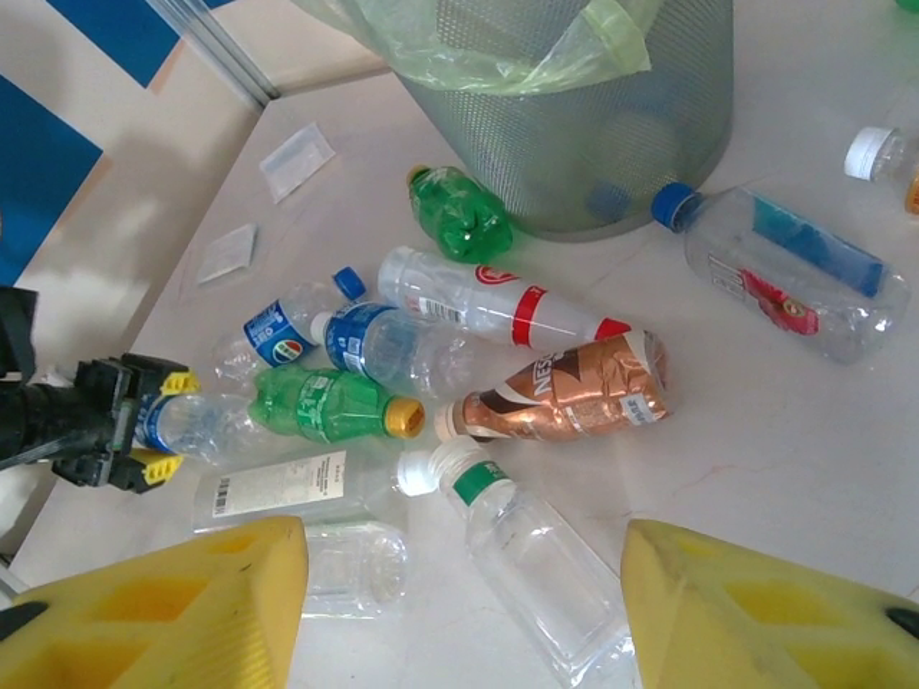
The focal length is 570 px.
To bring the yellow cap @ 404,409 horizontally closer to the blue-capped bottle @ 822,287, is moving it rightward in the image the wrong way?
no

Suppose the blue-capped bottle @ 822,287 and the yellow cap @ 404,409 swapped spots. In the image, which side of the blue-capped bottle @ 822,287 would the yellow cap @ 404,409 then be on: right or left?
right

